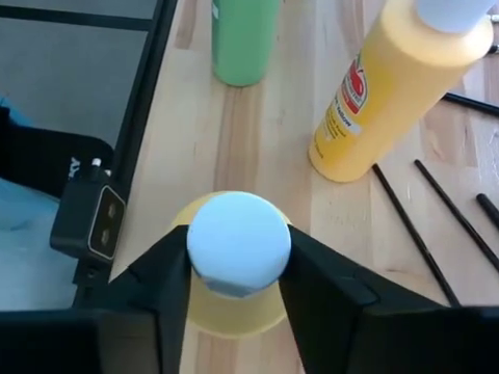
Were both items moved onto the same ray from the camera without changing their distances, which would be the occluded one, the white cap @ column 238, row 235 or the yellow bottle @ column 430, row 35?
the yellow bottle
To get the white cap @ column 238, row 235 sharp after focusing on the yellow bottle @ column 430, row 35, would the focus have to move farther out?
no
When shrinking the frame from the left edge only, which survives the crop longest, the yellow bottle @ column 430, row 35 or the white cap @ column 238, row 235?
the yellow bottle
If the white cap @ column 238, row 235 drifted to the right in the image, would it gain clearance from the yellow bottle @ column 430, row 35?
no
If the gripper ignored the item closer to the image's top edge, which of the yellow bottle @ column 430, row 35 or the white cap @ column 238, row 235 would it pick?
the white cap
